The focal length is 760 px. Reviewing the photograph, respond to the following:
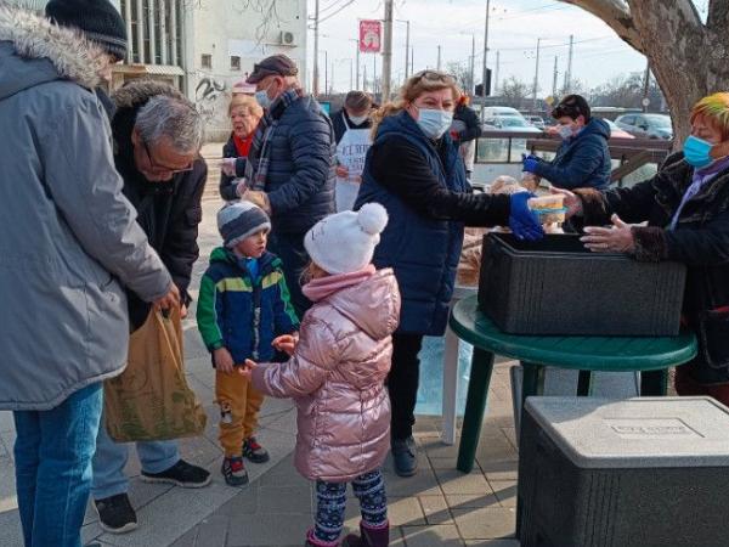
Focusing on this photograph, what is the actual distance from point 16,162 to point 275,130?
1920 millimetres

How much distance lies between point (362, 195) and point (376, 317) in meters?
0.91

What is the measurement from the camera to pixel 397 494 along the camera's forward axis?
125 inches

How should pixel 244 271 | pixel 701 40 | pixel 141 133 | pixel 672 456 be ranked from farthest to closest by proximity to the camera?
pixel 701 40 > pixel 244 271 > pixel 141 133 > pixel 672 456

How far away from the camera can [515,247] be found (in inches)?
111

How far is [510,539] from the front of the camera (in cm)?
284

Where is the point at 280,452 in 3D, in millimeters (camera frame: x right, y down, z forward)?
(-393, 837, 3564)

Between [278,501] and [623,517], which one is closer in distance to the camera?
[623,517]

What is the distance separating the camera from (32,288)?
2.00 meters

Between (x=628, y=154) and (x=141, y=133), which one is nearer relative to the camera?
(x=141, y=133)

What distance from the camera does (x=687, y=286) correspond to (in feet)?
8.79

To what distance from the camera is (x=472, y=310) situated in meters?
2.91

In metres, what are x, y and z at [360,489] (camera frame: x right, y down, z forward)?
(-0.01, 0.73, 2.56)

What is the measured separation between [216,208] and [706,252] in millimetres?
10524

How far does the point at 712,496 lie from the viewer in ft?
6.55

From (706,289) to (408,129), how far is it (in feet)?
4.14

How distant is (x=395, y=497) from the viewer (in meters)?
3.15

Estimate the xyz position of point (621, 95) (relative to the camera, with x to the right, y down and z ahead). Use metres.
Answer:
(26.86, -18.61, 77.92)

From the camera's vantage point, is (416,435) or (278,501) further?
(416,435)

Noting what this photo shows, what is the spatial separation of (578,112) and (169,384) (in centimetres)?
332

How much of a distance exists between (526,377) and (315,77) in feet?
141

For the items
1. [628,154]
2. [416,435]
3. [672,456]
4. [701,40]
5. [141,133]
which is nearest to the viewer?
[672,456]

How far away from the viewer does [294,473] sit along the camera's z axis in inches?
131
